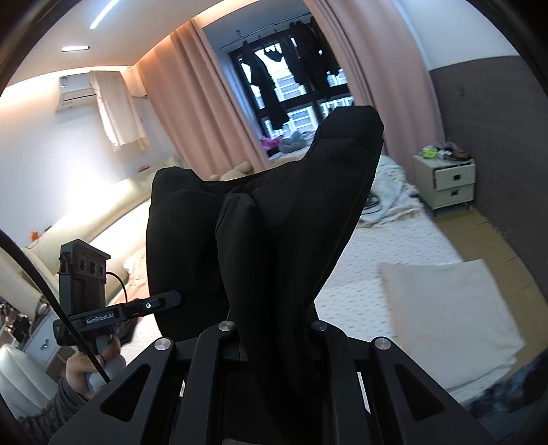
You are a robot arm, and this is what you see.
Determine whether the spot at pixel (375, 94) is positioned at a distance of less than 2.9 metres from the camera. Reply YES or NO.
YES
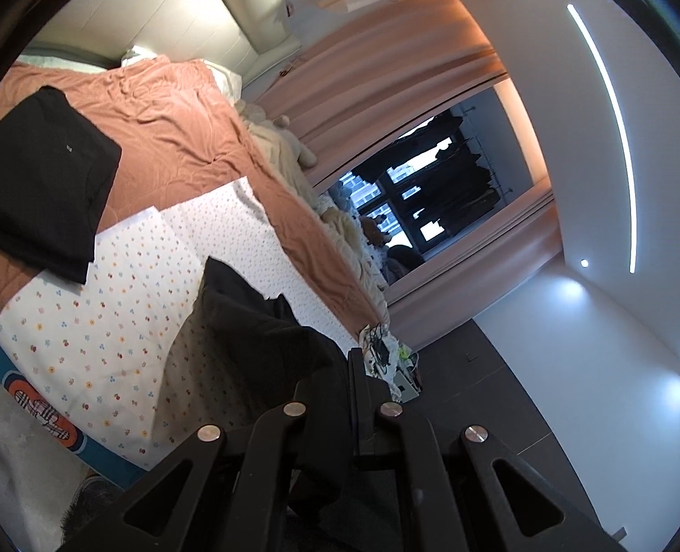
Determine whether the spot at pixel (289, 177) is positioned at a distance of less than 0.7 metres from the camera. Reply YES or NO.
NO
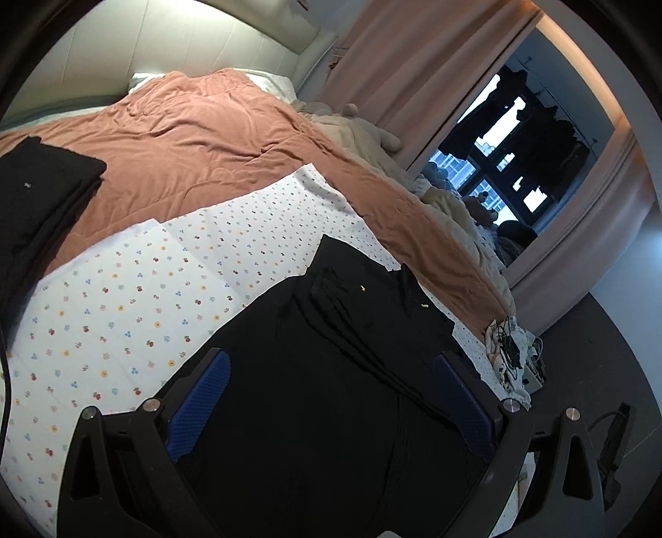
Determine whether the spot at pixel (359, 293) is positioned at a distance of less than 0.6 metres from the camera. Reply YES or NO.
YES
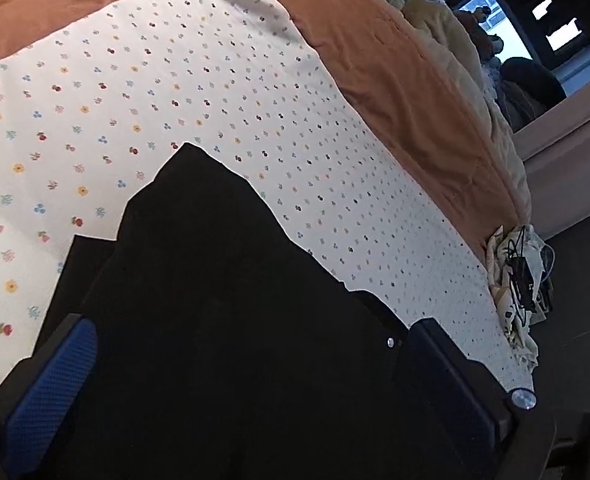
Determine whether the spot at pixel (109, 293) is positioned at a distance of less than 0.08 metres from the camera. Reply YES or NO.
NO
